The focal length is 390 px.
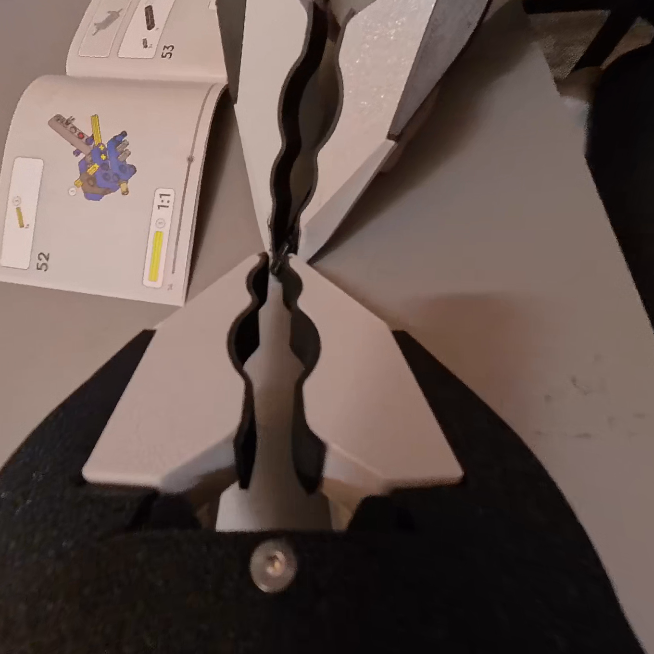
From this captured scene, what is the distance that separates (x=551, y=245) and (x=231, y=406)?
0.533ft

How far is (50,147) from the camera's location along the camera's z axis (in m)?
0.168

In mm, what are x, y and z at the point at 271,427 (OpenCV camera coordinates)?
(-24, 40, 160)

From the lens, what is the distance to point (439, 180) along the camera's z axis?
0.614ft

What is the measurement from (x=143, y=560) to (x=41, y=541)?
0.018 metres

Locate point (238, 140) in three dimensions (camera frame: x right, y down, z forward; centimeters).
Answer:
(-4.8, -9.9, 19.2)

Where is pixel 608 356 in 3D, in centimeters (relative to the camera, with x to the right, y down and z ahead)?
(10.7, 1.0, 16.9)

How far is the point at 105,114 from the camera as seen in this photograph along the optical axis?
0.171 meters

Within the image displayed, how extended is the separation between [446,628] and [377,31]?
5.75 inches

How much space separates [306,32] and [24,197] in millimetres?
154

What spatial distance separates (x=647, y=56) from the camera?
0.775 feet

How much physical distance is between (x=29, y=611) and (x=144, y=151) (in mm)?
180

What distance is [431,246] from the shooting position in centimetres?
17.9

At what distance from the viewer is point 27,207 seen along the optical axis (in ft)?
0.553

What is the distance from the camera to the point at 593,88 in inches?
11.01

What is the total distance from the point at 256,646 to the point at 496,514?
40mm

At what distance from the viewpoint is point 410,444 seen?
0.075m

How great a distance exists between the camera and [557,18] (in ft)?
3.639
